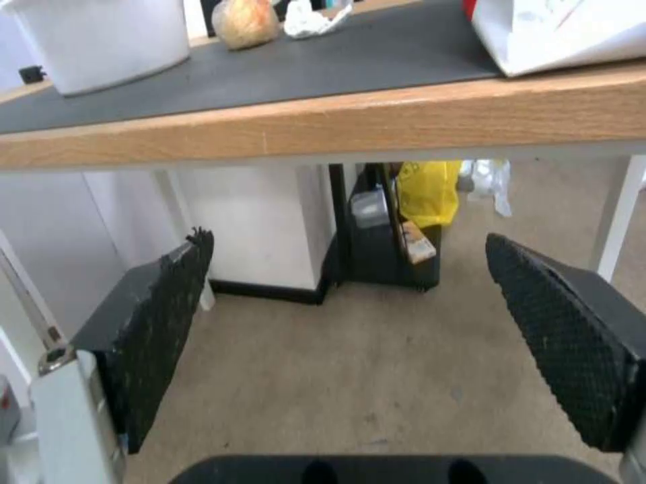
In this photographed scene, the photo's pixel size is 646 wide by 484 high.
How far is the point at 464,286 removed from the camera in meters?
1.324

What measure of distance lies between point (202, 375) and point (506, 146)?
1.307 m

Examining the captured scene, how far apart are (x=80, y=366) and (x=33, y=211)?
139.8 centimetres

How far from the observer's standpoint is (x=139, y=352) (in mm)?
84

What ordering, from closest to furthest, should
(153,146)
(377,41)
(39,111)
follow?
(153,146), (377,41), (39,111)

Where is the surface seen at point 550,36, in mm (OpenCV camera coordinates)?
(115, -79, 167)

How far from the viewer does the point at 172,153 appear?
0.846 feet

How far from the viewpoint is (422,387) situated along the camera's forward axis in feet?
3.527

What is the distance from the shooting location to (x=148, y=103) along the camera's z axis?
1.034 ft

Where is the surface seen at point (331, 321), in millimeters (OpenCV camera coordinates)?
(26, 246, 1341)

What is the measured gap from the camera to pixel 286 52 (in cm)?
38.5

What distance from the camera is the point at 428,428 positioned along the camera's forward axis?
988 mm

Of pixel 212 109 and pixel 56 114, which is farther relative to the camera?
pixel 56 114

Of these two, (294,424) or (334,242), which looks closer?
(294,424)

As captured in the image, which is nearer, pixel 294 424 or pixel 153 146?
pixel 153 146

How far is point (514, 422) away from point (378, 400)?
396 millimetres

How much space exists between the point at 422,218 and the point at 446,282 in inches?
9.08

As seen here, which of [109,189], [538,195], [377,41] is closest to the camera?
[377,41]

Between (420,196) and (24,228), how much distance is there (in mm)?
1463

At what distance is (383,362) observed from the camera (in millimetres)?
1168

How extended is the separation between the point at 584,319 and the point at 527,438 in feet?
3.456

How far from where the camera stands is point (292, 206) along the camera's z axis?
1.207 metres

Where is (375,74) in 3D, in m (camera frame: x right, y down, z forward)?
(0.037, -0.090, 0.236)
